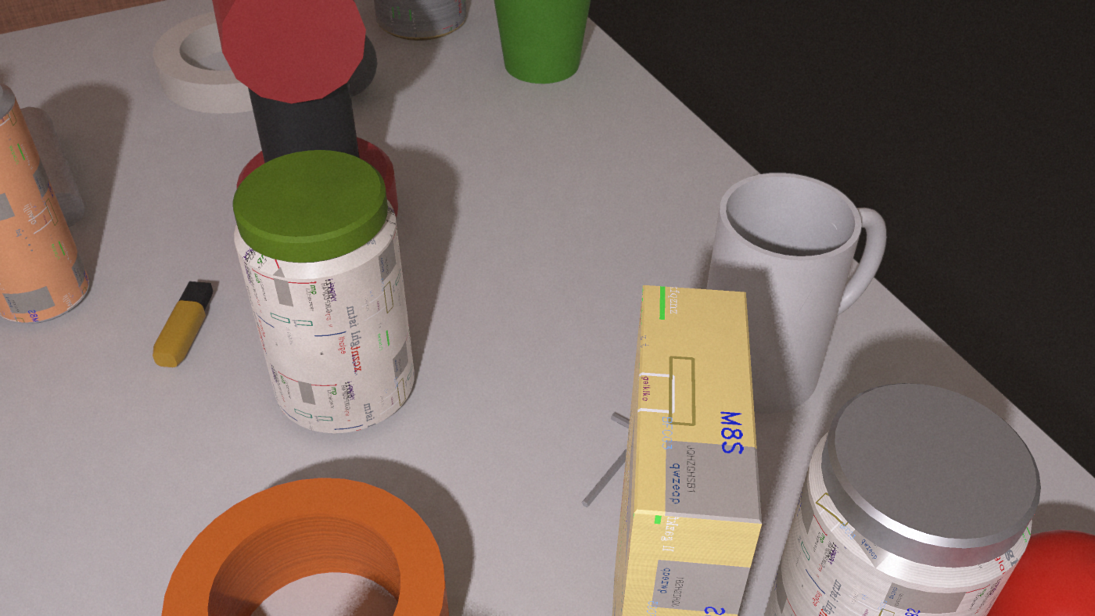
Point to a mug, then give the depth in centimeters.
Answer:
(791, 284), 47.7 centimeters

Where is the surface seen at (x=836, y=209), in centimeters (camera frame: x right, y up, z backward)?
(14.3, 4.9, -50.8)

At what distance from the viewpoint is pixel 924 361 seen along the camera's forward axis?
1.869 feet

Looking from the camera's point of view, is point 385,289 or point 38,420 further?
point 38,420

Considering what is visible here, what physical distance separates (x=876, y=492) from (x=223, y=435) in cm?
33.8

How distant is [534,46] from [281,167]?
32.5 centimetres

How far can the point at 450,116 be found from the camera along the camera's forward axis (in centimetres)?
74.2

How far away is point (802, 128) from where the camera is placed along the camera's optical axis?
240.9 cm

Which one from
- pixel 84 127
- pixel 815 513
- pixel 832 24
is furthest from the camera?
pixel 832 24

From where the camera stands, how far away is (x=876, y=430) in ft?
1.133

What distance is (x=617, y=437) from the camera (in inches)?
20.82

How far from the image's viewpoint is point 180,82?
0.732 meters

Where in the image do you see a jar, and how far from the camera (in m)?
(908,510), 0.322 m

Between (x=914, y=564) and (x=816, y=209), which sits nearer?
(x=914, y=564)

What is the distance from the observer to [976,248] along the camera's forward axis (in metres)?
2.098

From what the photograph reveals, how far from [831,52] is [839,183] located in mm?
573

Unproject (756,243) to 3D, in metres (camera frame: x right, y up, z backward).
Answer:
(0.111, 0.034, -0.543)

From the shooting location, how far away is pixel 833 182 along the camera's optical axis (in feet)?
7.406

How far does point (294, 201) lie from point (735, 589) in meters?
0.263
